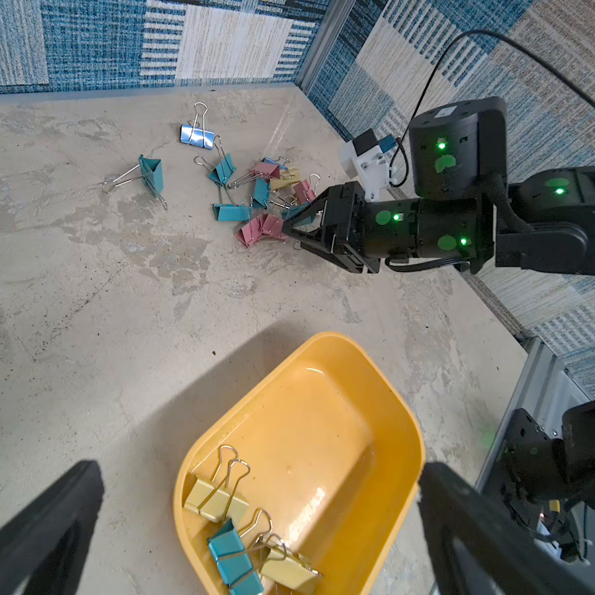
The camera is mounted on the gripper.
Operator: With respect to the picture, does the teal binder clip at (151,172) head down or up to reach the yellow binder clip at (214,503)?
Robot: down
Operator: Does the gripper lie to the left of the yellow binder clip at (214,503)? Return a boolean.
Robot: false
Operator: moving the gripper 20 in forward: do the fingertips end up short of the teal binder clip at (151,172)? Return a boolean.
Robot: false
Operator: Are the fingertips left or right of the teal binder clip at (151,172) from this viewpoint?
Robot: right
